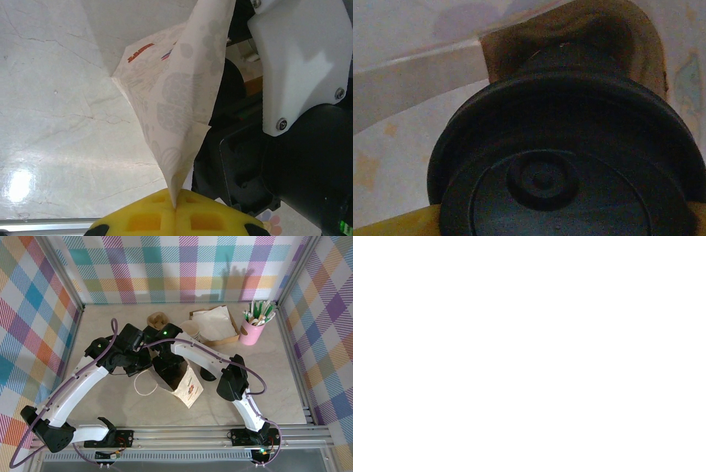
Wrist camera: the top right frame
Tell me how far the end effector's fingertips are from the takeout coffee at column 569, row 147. That's about 3.7 cm.
